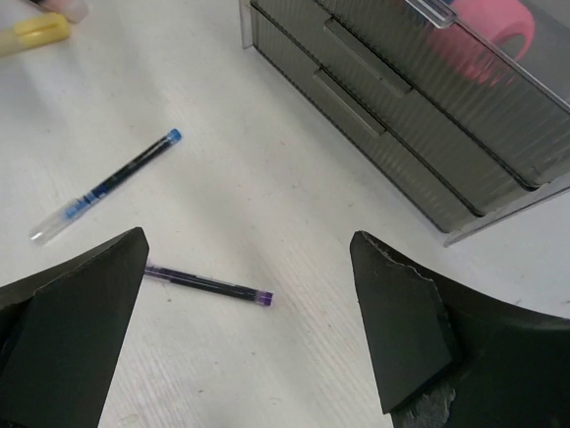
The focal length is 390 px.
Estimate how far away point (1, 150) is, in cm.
33.5
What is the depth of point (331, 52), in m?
0.283
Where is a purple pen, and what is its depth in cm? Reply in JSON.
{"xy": [260, 297], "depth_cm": 28.5}
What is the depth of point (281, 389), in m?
0.267
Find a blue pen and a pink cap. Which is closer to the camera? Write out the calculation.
Blue pen: at (71, 212), depth: about 31.3 cm
Pink cap: at (485, 5), depth: about 19.1 cm
Comparison: 19.1 < 31.3
Answer: pink cap
